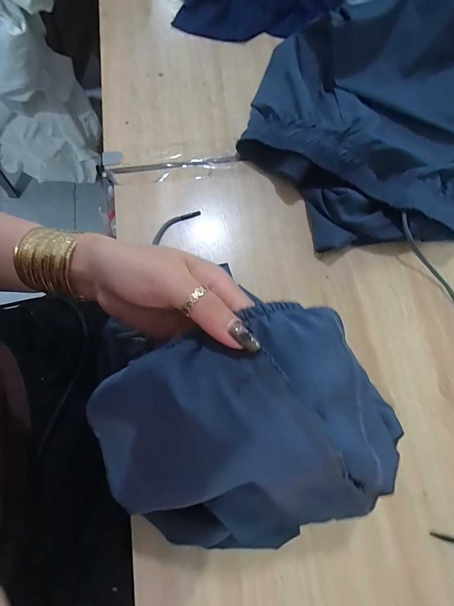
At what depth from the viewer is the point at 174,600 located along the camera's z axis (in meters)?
0.341

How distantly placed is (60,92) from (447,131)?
752 mm

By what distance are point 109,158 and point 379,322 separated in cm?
41.2

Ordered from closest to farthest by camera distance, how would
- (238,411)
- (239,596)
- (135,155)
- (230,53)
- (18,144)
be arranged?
(238,411), (239,596), (135,155), (230,53), (18,144)

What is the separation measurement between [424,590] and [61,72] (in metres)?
0.978

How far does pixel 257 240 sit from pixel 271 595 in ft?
1.207

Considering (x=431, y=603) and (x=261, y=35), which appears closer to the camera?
(x=431, y=603)

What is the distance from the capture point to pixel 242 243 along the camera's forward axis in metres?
0.431

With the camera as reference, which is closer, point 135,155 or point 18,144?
point 135,155

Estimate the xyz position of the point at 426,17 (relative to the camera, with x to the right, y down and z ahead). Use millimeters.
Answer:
(252, -368, 424)

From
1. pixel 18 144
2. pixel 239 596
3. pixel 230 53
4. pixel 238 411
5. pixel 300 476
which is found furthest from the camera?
pixel 18 144

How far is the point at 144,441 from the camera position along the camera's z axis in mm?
212

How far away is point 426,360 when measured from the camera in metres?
0.408

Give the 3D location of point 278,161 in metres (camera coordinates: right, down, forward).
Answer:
(0.063, -0.183, 0.422)

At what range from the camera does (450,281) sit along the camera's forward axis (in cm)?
43.9

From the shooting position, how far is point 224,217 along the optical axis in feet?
1.424

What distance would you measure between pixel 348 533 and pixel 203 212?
381mm

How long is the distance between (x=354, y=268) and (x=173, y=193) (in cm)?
25.3

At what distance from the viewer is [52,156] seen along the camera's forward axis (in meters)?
0.842

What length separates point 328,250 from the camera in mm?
430

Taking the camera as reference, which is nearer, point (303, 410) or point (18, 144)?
point (303, 410)

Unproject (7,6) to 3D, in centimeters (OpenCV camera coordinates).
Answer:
(-38.4, -51.8, 50.9)

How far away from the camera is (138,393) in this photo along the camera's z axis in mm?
193
